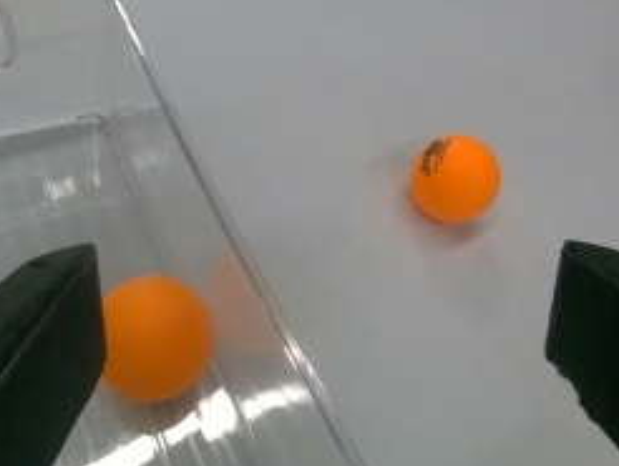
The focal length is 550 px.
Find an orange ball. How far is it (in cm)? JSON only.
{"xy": [159, 318], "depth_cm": 16.8}
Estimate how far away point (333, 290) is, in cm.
23.2
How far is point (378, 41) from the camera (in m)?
0.331
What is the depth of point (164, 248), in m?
0.226
